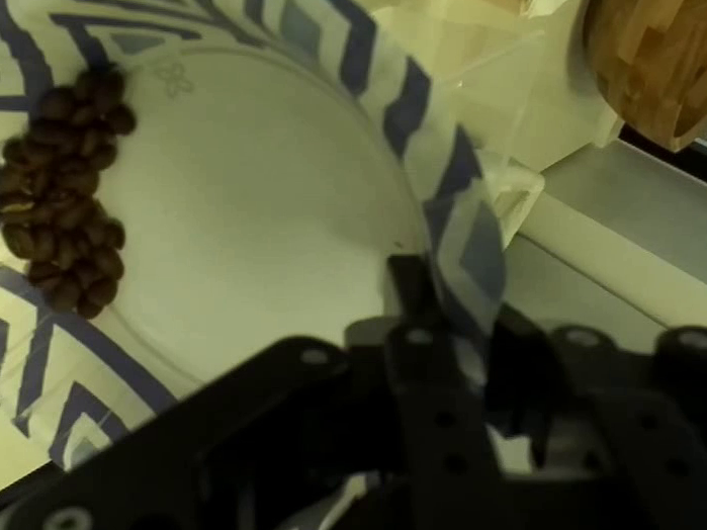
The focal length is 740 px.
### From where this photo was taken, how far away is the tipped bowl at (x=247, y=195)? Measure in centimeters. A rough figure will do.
19 cm

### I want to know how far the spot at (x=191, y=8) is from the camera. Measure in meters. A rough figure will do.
0.13 m

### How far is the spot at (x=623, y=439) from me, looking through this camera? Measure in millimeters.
98 mm

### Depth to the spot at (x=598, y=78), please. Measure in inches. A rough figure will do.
33 in

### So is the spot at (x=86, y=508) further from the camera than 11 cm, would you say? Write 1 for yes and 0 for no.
0

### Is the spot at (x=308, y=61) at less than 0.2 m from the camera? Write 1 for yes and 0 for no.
1

